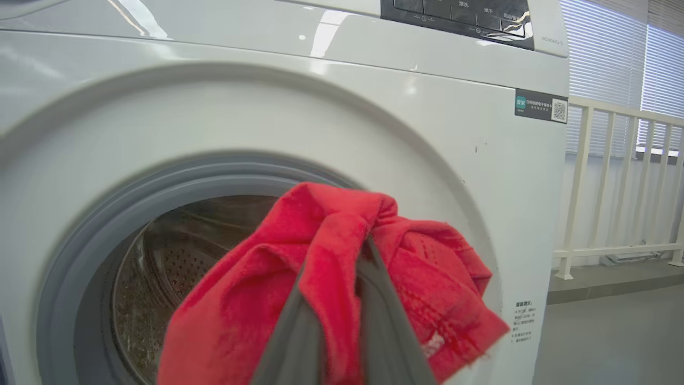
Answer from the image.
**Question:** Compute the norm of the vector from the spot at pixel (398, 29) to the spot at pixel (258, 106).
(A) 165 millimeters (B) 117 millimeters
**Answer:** (B) 117 millimeters

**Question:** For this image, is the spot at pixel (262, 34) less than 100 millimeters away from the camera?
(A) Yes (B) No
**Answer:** (B) No

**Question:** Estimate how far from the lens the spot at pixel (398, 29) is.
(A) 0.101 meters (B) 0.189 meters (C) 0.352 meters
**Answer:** (B) 0.189 meters

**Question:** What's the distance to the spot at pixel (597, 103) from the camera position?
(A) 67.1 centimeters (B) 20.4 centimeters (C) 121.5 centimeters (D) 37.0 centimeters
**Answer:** (C) 121.5 centimeters

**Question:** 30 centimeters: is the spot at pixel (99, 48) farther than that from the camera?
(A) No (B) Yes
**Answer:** (A) No

